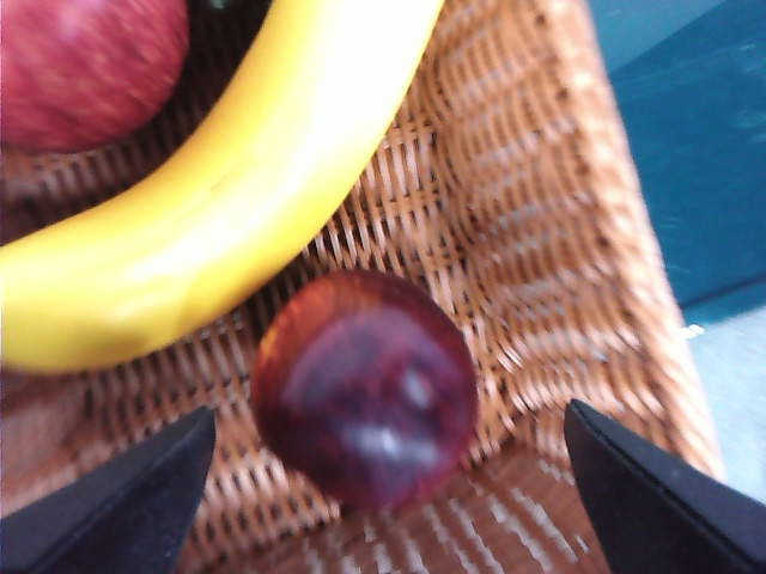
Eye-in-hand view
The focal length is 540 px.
[request] When the plum is spotted before the yellow banana during a straight side-to-side glance across the photo, toward which side, left or right, is the glance moving?
[reply] left
[request] Which side of the yellow banana, right or left from the camera's view, can a gripper come in from sideways with no risk of bumping the plum?
[reply] left
[request] Is the red apple farther from the right or left edge of the photo?
[reply] right
[request] To drag the red apple away from the centre of the photo, which way should it be pulled, right or left?
[reply] left
